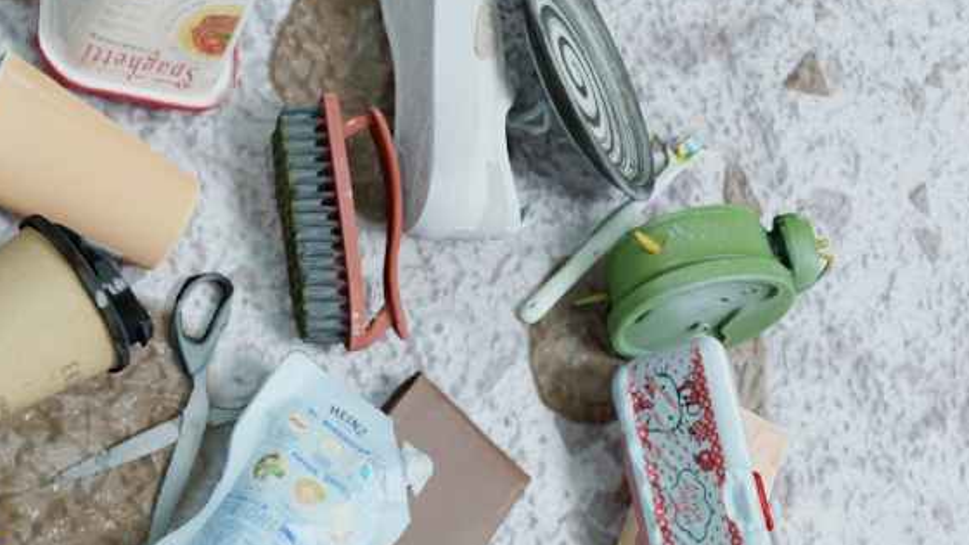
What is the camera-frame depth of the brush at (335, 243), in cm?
92.2
